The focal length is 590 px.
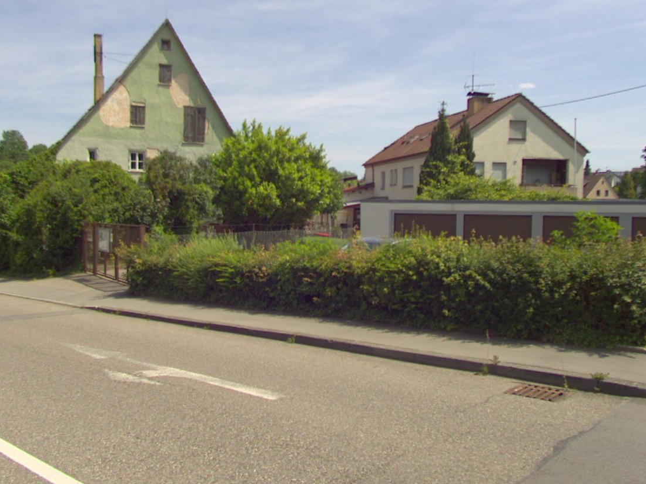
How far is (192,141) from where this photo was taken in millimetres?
31910

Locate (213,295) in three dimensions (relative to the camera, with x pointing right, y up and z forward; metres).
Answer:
(-2.29, -1.08, 12.00)

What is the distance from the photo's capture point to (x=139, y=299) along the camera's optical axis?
12.9 metres

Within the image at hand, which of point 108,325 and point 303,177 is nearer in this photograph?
point 108,325

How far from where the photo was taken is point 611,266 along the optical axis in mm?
7244

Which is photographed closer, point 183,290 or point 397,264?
point 397,264

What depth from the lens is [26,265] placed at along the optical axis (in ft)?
69.6

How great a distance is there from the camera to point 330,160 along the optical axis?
2912cm

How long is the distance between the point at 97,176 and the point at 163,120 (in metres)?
11.5

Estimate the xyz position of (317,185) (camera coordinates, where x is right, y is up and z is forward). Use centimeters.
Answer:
(-32, 251, 2675)

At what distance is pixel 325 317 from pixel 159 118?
24.4m

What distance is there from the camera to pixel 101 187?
67.0ft

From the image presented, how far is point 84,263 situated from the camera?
19030mm

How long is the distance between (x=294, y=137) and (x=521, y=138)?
52.2 feet

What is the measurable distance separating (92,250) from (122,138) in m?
12.4

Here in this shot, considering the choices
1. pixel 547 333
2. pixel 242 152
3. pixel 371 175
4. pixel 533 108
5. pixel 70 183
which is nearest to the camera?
pixel 547 333

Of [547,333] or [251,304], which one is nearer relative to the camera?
[547,333]

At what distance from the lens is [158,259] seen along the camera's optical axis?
44.1 feet

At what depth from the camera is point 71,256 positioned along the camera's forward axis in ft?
66.2

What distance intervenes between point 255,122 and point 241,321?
783 inches

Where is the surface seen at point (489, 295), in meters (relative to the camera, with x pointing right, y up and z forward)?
(2.19, -0.68, 7.96)

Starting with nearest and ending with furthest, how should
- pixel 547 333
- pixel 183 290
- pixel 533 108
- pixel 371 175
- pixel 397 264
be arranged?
1. pixel 547 333
2. pixel 397 264
3. pixel 183 290
4. pixel 533 108
5. pixel 371 175

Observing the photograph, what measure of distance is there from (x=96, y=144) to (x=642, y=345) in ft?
92.0
